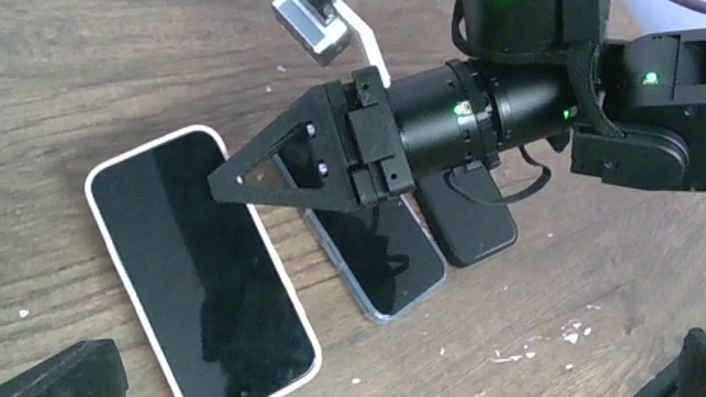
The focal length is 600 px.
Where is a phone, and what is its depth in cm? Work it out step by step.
Position in the image: (234, 341)
Edges: (135, 308), (272, 245)
Size in the image = sqrt((272 - 135)**2 + (308 - 245)**2) = 151 px
True size ~ 7.5 cm
Depth = focal length * true size / size in the image = 600 * 7.5 / 151 = 29.8 cm
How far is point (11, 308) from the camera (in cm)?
28.7
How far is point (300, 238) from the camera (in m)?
0.39
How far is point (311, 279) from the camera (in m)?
0.38
